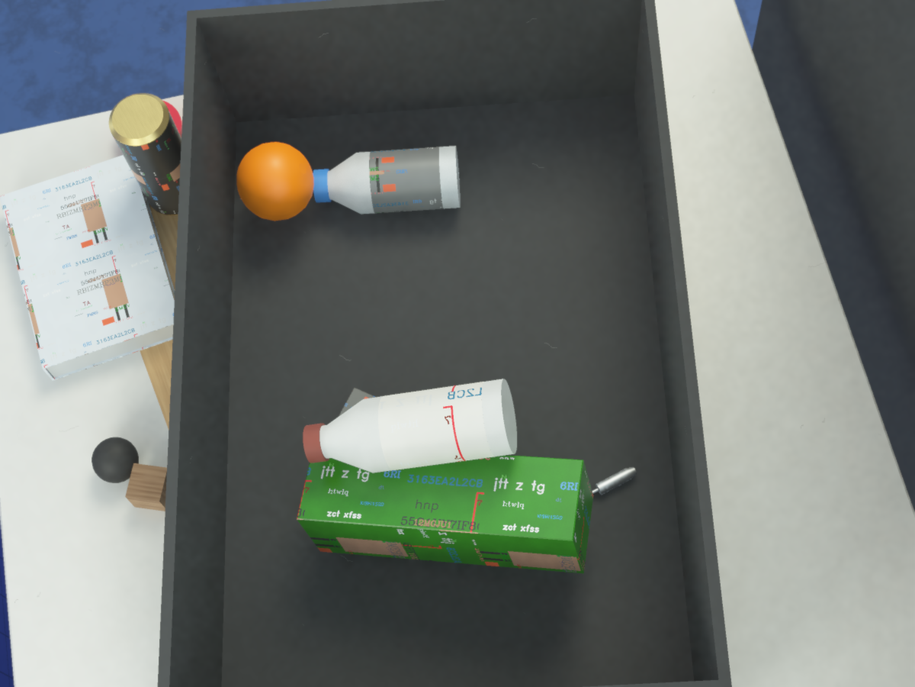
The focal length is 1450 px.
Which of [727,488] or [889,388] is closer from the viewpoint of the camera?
[727,488]

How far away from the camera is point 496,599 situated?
47.24 inches

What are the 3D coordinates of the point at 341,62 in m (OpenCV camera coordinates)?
(-0.105, -0.255, 1.317)

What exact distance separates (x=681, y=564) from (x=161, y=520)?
0.444 metres

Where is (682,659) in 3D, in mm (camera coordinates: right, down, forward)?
(181, 255, 1170)

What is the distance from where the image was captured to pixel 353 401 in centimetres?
124.9

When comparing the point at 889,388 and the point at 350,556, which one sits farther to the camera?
the point at 889,388

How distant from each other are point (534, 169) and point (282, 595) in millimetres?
457

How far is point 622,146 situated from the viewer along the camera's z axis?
4.469ft

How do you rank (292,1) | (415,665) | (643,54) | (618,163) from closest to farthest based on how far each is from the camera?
(415,665), (643,54), (618,163), (292,1)

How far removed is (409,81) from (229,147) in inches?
7.06

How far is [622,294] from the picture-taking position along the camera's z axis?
130.2 centimetres

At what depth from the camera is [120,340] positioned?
4.228 ft

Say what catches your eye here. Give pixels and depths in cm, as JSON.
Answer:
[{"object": "box", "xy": [454, 511], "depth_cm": 111.9}, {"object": "can", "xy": [149, 148], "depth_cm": 125.6}]

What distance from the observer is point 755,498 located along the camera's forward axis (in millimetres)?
1222

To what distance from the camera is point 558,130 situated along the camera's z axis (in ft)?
4.507

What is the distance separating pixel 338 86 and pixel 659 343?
0.382 meters

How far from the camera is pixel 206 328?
1212mm
